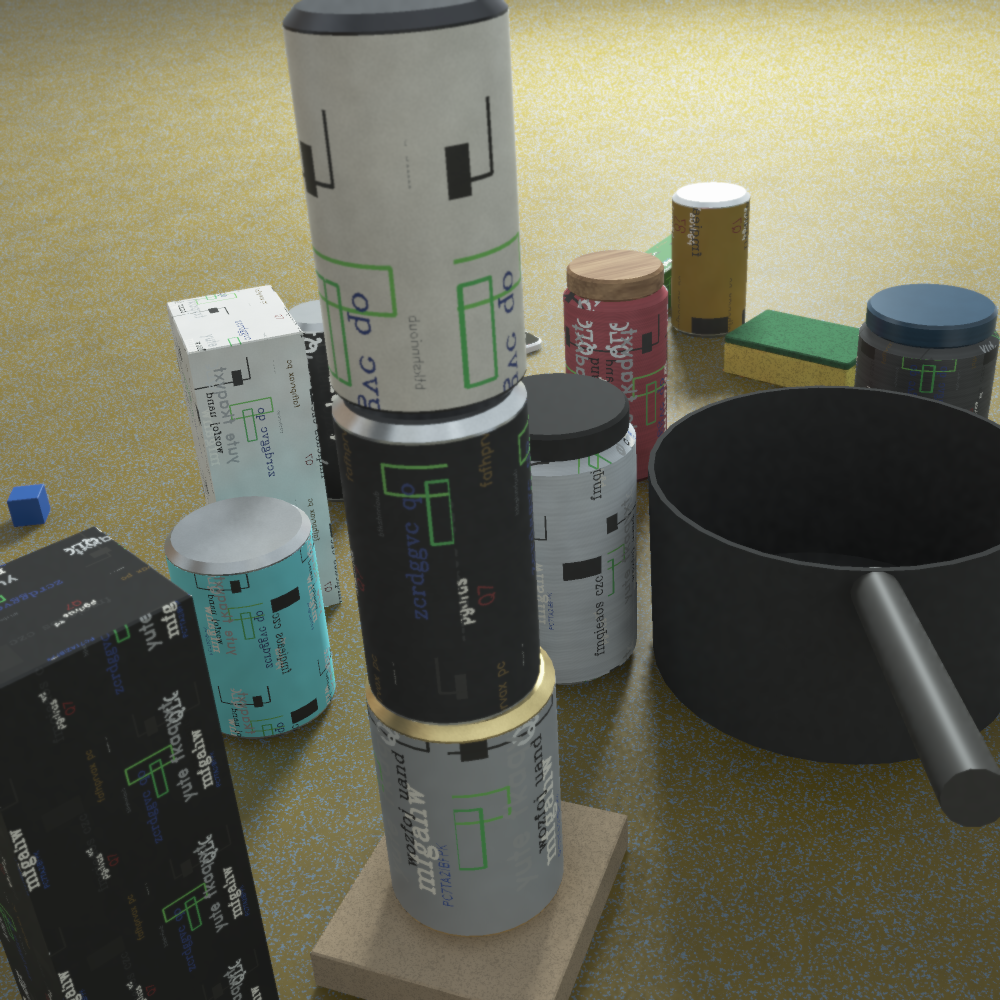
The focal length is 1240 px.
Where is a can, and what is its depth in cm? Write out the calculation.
Position in the image: (473, 813)
Opposite edges: (382, 810), (559, 785)
Apparent size = √((559 - 382)² + (810 - 785)²) = 179 px
Real size ≈ 7.1 cm
Distance from the camera = focal length · real size / apparent size = 1240 · 7.1 / 179 = 49.2 cm
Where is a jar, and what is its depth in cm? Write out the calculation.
Position in the image: (583, 523)
Opposite edges: (576, 374), (597, 677)
Apparent size = √((597 - 576)² + (677 - 374)²) = 304 px
Real size ≈ 16.4 cm
Distance from the camera = focal length · real size / apparent size = 1240 · 16.4 / 304 = 66.9 cm
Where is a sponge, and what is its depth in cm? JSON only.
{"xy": [792, 351], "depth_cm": 97.4}
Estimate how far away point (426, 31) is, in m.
0.34
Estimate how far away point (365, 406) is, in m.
0.39
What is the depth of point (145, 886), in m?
0.43
